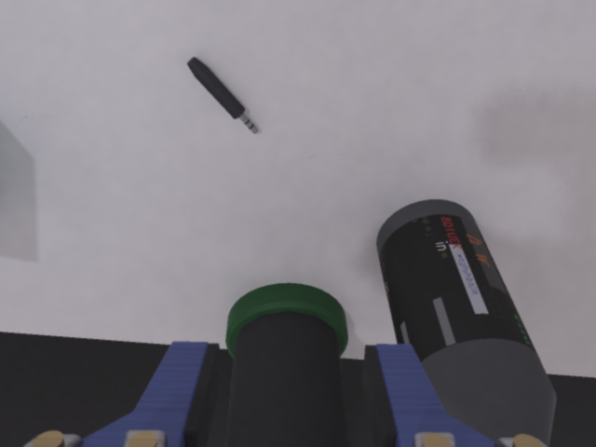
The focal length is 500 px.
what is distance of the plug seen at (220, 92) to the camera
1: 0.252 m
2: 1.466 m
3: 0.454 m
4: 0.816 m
1

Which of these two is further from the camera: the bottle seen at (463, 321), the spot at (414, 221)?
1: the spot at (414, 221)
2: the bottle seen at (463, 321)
1

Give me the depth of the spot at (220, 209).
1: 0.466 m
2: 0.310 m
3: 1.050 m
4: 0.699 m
2

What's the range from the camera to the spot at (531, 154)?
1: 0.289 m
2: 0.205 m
1

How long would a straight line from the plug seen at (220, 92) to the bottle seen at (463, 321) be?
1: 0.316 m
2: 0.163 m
2

